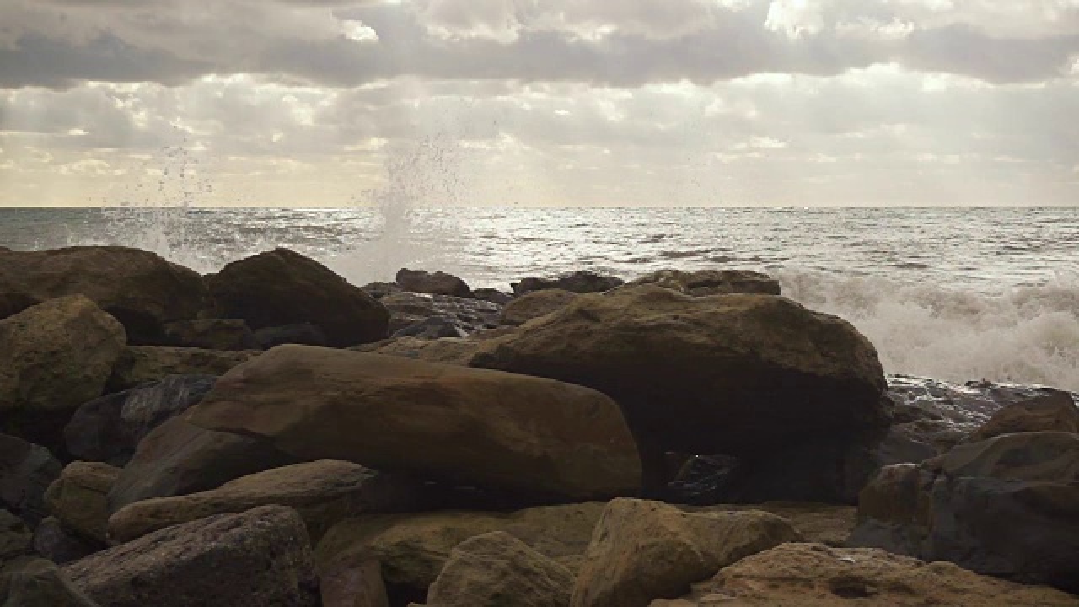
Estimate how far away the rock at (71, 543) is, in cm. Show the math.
Edge pixels: (42, 518), (97, 551)
Physical size ≈ 30.9 cm
Apparent size = √((97 − 42)² + (551 − 518)²) = 64 px
Focal length ≈ 1120 px
Distance = focal length × physical size / apparent size = 1120 × 30.9 / 64 = 540.8 cm
